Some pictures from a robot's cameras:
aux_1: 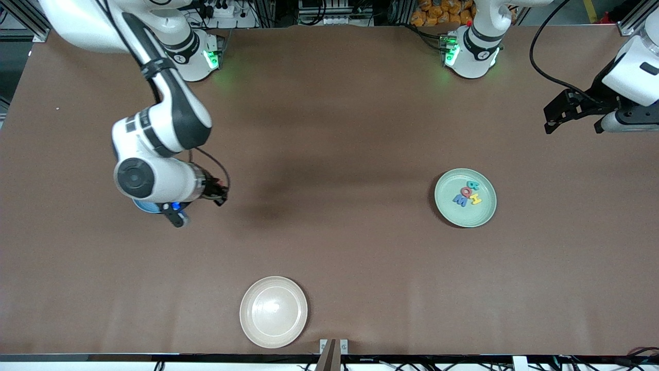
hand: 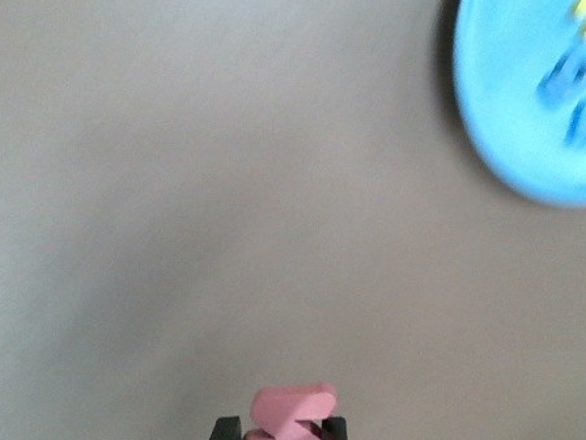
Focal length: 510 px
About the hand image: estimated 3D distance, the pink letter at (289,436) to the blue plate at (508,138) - 24.6 centimetres
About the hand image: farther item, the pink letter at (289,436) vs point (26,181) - point (26,181)
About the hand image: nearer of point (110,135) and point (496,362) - point (110,135)
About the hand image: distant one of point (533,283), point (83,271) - point (533,283)
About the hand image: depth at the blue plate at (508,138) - 31.4 centimetres
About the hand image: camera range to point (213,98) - 29.0 centimetres
